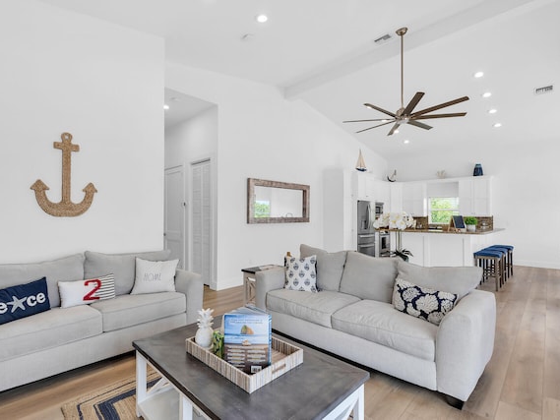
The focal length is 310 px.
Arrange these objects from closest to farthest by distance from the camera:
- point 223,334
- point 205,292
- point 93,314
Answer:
point 223,334
point 93,314
point 205,292

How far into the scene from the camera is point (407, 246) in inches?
223

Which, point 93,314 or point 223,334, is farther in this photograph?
point 93,314

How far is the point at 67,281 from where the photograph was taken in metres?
2.73

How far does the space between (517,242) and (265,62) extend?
6780 millimetres

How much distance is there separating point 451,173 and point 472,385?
7.11 meters

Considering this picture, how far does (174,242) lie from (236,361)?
191 inches

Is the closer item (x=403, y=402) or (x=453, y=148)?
(x=403, y=402)

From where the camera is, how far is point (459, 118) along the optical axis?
618cm

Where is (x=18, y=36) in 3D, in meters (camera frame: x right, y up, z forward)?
(-2.40, 1.59, 2.88)

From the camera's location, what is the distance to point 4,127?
2.79 meters

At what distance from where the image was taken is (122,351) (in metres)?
2.63

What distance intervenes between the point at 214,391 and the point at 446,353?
1.45 m

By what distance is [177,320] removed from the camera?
2973 millimetres

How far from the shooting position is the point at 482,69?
4.53 m

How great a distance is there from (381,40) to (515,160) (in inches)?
201

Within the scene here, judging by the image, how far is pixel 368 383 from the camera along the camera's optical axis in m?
2.27

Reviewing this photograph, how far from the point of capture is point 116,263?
307 cm

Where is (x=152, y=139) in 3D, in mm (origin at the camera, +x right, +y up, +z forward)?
(-1519, 842, 3738)

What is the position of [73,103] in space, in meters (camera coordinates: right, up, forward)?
(-2.08, 1.07, 3.17)

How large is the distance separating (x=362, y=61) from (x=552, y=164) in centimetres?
519

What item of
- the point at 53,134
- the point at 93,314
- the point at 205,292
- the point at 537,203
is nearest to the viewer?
the point at 93,314

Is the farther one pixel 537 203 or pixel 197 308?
pixel 537 203
